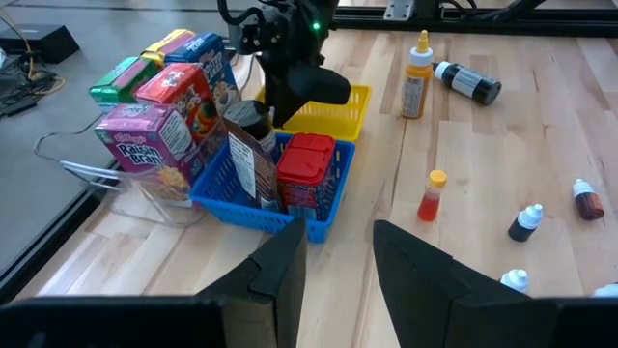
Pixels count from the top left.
- Is the separation between the surface at (576, 65) and the camera under 0.9 meters?
a. No b. Yes
- b
- Between the surface at (92, 16) and the surface at (576, 65), what's the distance?
a. 2.526 meters b. 1.489 meters c. 4.286 meters
- c
- What is the Euclidean distance between the surface at (169, 63) and the surface at (163, 246)?
a. 0.219 meters b. 0.113 meters c. 0.058 meters
- a
- What distance separates the surface at (468, 95) from the camera?
a. 0.145 meters b. 0.259 meters c. 0.465 meters d. 0.834 meters
- c
- The surface at (92, 16) — depth?
a. 3.347 meters b. 2.360 meters
- a
- Camera distance of the surface at (360, 92)?
a. 0.159 meters b. 0.421 meters c. 0.259 meters d. 0.098 meters
- b
